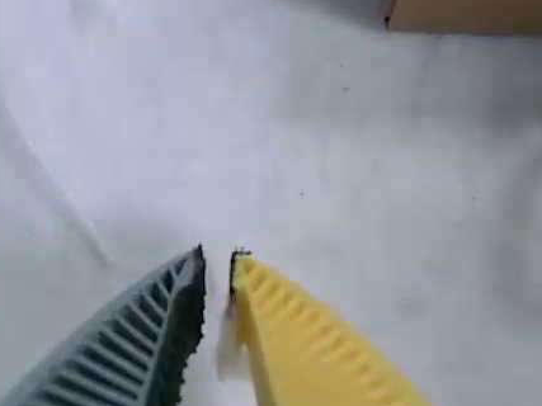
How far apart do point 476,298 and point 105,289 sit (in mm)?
102

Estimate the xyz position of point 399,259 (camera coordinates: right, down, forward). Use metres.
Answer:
(0.035, 0.016, 0.160)

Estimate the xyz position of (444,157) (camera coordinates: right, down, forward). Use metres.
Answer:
(0.050, -0.013, 0.166)

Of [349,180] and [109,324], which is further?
[349,180]

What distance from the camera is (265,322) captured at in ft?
0.36

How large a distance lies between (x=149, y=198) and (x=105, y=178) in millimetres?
15

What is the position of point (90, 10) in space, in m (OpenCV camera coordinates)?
(-0.058, -0.062, 0.182)

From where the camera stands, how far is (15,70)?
0.584 ft

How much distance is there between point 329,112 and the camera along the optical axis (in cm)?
17.1

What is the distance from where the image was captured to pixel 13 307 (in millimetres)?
163

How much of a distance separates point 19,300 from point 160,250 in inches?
1.67

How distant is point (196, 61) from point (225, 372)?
0.304ft

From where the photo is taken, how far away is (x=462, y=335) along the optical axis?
0.509 feet

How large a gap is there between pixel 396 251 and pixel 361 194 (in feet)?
0.06

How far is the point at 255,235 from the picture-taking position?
0.537ft

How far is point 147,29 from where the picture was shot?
17.9 centimetres

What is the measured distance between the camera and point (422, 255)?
16.0 centimetres

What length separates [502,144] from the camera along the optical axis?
0.544 ft

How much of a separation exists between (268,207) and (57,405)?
3.53 inches

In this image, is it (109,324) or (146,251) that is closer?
(109,324)
